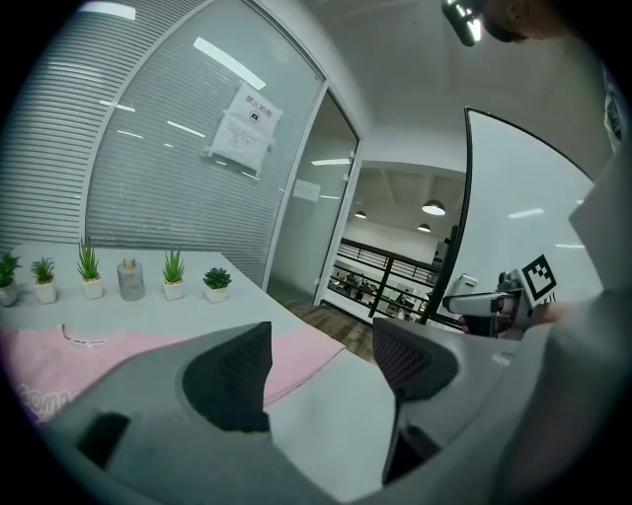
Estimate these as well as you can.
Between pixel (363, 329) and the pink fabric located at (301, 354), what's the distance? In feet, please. 5.6 feet
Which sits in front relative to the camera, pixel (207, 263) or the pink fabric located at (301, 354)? the pink fabric located at (301, 354)
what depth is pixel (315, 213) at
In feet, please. 5.1 feet
